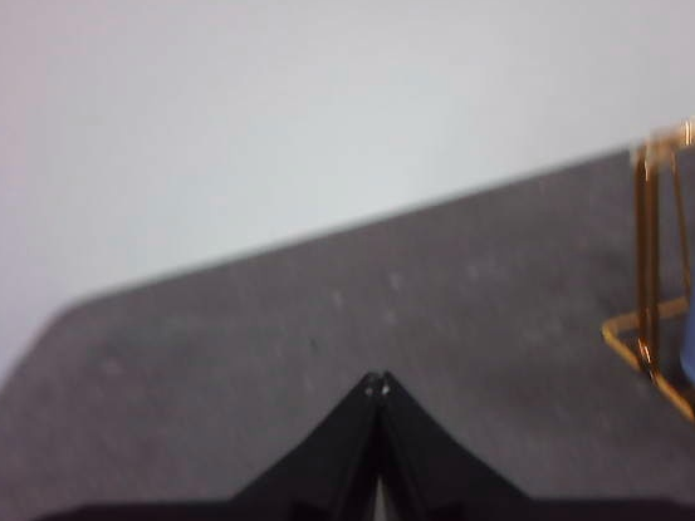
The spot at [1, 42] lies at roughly 25.3 inches from the camera.
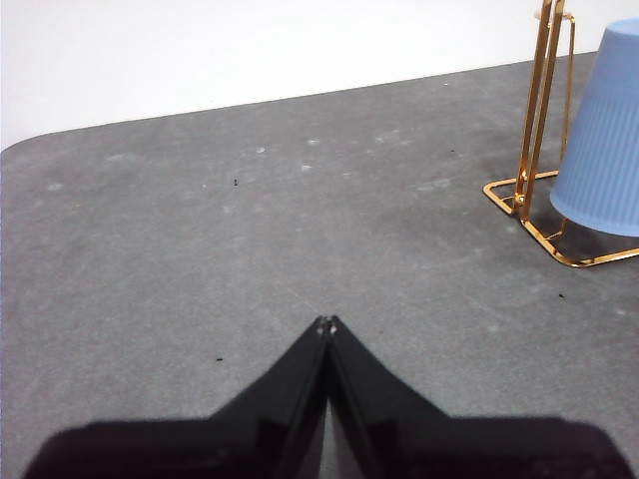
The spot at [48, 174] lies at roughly 21.7 inches from the camera.
